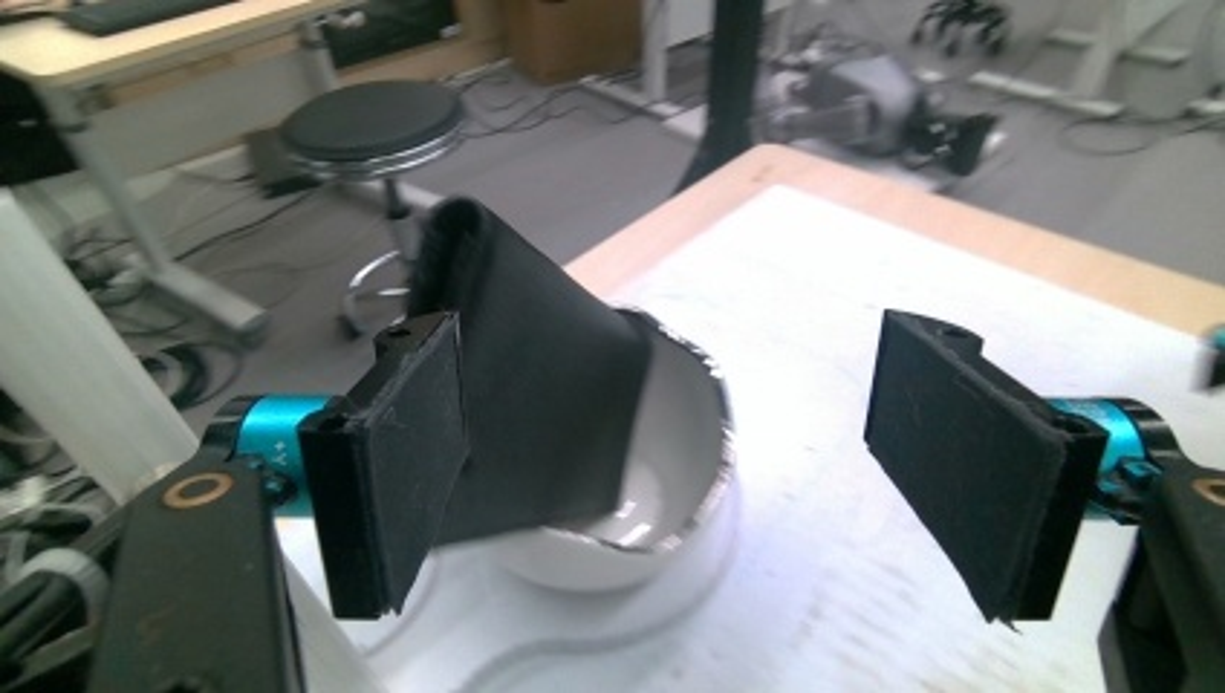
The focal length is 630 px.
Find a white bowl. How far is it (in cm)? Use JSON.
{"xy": [596, 555], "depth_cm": 24.9}
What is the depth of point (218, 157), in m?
2.11
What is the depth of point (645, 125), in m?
2.21
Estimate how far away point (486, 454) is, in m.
0.21
